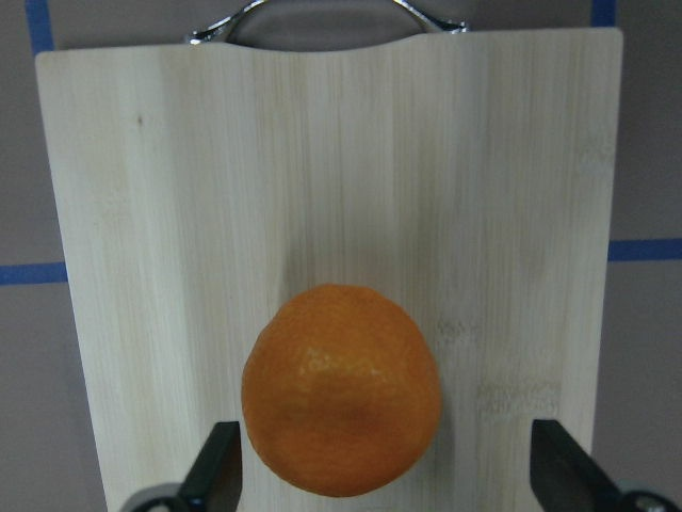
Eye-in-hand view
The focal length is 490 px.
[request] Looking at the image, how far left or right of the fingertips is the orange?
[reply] It's 0.013 m left.
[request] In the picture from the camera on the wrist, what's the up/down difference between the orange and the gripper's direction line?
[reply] Roughly 0.016 m up.
